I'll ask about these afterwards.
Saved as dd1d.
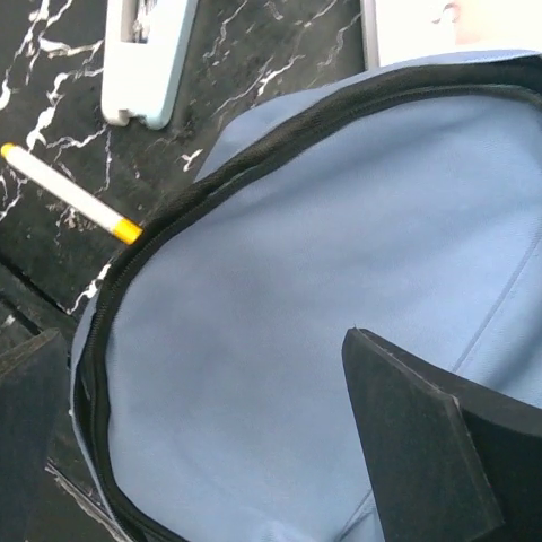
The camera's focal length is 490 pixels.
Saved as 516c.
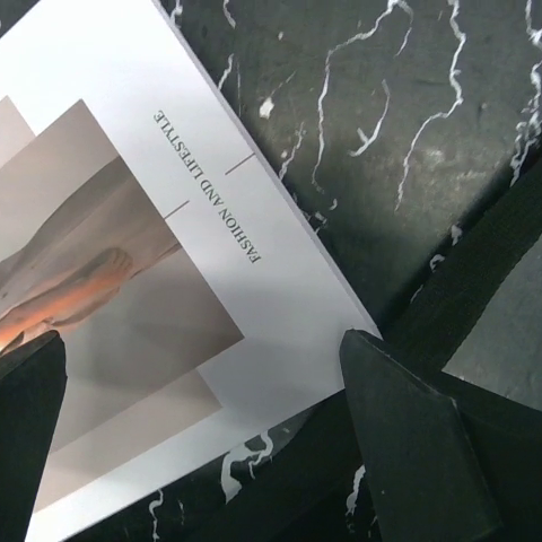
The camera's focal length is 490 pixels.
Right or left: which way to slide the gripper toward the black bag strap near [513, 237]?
My answer: right.
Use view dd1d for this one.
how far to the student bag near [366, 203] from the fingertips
4.2 inches away.
